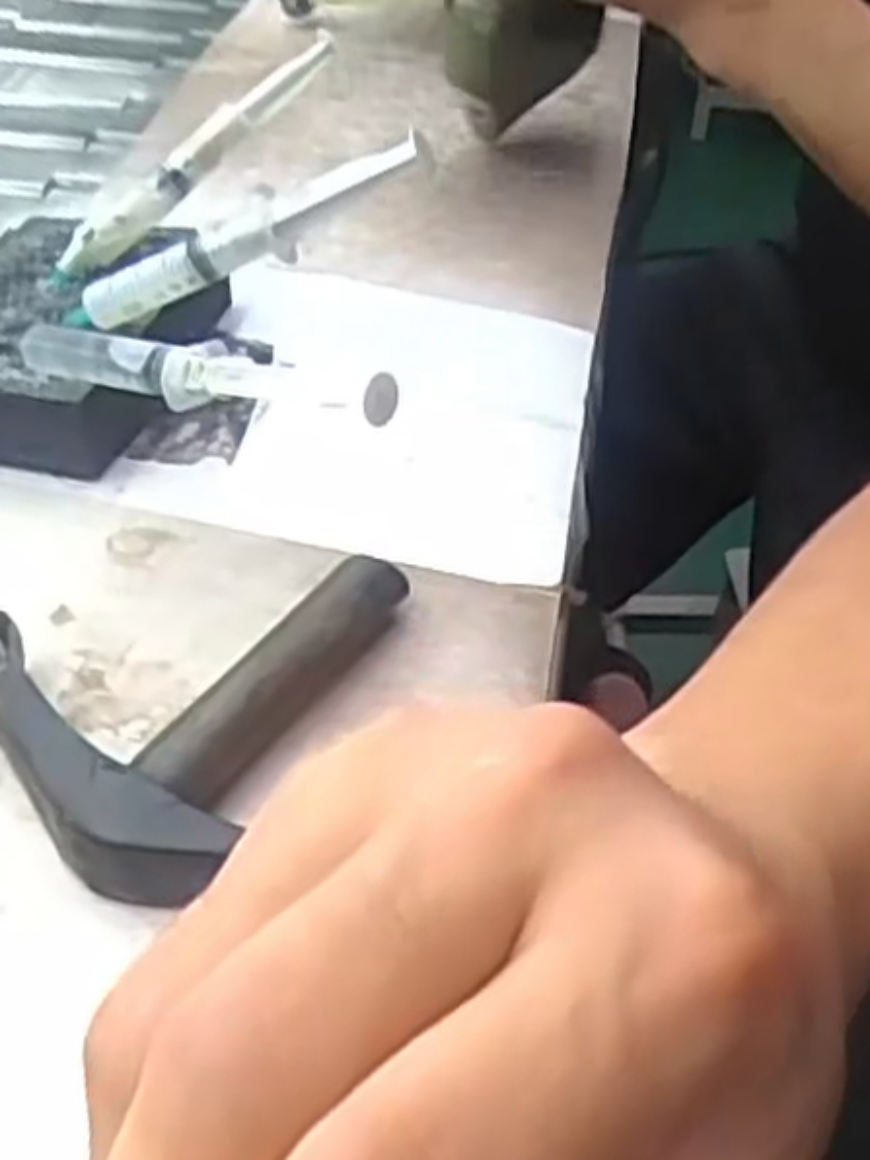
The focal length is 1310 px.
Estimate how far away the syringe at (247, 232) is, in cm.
45.0
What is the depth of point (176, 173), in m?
0.51
